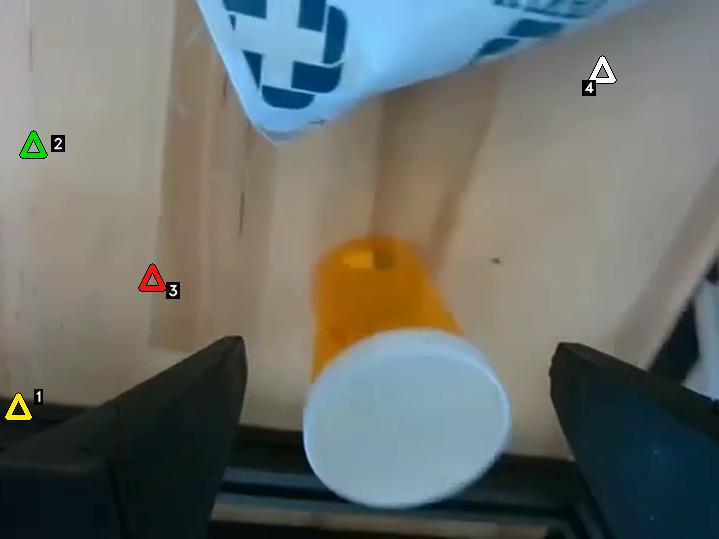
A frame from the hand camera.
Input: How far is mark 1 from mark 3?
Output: It's about 7.3 cm.
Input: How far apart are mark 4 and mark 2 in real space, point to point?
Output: ~16.9 cm
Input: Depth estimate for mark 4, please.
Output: Close to 14.8 cm.
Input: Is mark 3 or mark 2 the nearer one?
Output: Should be mark 2.
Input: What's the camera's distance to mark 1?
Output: Estimated at 17.2 cm.
